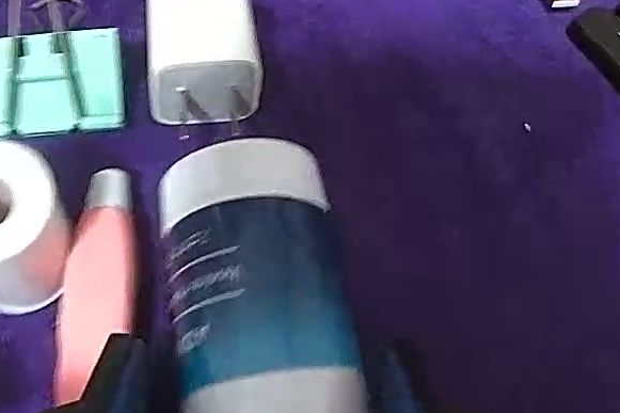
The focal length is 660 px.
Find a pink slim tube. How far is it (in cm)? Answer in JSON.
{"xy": [94, 288], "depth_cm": 13.7}
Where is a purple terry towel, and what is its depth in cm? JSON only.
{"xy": [414, 107], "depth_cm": 18.6}
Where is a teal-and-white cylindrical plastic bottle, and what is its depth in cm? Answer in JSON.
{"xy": [270, 331], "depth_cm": 11.5}
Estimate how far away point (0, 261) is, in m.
0.122
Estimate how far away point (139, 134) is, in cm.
17.1
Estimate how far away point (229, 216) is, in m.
0.126
